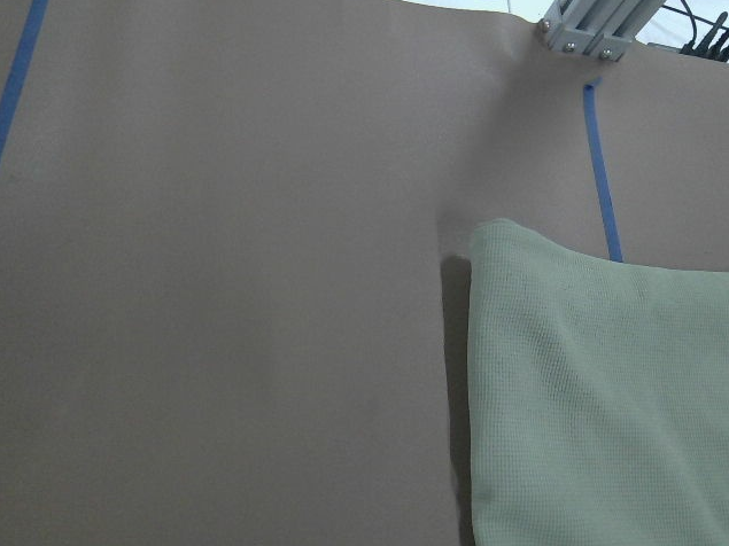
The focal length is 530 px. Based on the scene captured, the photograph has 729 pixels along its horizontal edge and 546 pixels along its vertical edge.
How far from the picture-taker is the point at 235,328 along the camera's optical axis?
0.971ft

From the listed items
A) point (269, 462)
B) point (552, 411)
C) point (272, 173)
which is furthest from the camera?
point (272, 173)

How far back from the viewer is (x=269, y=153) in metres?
0.341

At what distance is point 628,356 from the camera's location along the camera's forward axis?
342 mm

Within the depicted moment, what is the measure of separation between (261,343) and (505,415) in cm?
14.5

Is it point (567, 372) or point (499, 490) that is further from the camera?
point (567, 372)

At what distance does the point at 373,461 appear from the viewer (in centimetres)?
28.5

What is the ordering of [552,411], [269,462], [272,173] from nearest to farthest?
[269,462] → [552,411] → [272,173]

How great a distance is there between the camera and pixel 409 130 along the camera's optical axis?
14.64 inches

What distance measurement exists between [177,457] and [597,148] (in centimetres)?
35.5

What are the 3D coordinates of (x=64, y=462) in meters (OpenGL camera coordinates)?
(-0.144, -0.091, -0.255)

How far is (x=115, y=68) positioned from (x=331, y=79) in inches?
5.50

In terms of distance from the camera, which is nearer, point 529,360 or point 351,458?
point 351,458

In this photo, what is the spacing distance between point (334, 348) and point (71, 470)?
0.467 ft

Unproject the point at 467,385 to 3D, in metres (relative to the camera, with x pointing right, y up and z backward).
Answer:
(0.061, -0.066, -0.313)

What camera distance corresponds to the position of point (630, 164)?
40.5 cm

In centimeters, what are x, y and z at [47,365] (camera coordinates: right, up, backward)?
(-16.0, -4.7, -26.9)

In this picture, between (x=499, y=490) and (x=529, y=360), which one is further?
(x=529, y=360)

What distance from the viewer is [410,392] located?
304mm

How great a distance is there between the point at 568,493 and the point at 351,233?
195 millimetres

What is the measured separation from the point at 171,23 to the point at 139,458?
0.280 m

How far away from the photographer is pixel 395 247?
1.103 feet

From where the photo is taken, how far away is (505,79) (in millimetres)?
409
